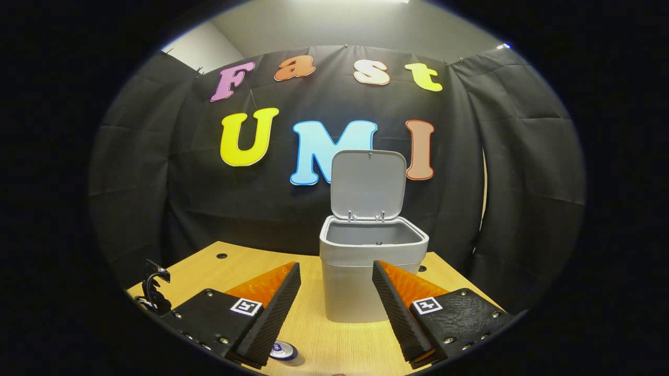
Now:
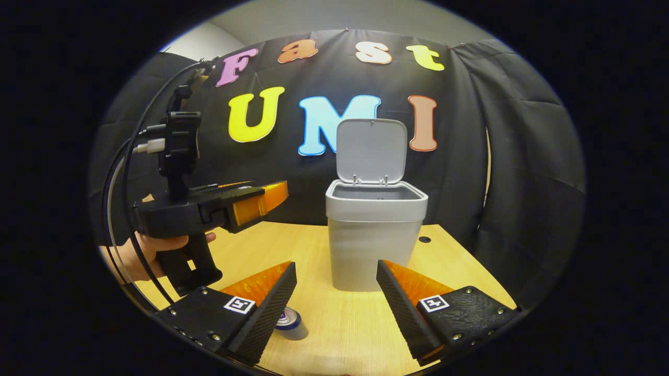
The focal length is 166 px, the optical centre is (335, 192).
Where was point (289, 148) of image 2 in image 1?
[281, 175]
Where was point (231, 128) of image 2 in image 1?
[223, 150]
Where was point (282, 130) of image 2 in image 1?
[274, 156]
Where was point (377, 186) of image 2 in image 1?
[373, 222]
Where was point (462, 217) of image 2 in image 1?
[458, 243]
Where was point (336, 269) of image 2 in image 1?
[330, 303]
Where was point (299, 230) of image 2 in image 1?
[291, 260]
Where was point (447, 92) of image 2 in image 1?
[444, 113]
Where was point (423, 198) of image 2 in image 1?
[423, 239]
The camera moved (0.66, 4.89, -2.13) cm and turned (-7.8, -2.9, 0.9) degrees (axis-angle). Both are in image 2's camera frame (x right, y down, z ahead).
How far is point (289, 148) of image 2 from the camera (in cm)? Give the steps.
Match in image 1: (281, 175)
Lens distortion: too large to triangulate
Depth by eye ≈ 67.6 cm
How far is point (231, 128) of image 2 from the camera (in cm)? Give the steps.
Match in image 1: (223, 150)
Lens distortion: too large to triangulate
Depth by eye ≈ 62.3 cm
